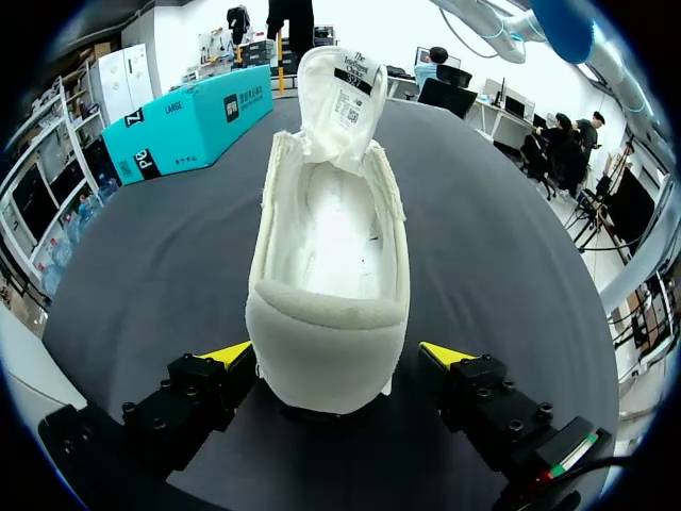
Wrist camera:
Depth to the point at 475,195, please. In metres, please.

approximately 0.286 m

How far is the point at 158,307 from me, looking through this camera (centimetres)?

approximately 16.3 cm

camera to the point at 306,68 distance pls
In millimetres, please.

approximately 111 mm

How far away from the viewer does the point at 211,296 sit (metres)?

approximately 0.175 m

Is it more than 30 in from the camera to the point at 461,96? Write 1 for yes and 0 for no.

1

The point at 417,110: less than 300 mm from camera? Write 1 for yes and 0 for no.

0

